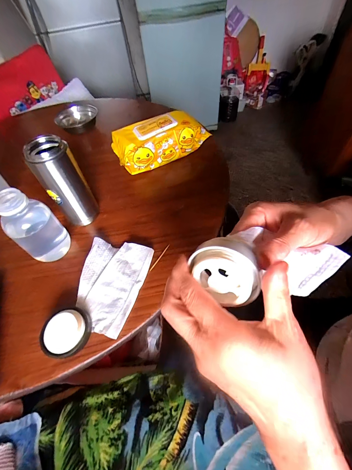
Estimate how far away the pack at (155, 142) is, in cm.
53.4
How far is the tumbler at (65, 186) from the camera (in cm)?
39.1
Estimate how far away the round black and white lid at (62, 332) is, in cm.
30.2
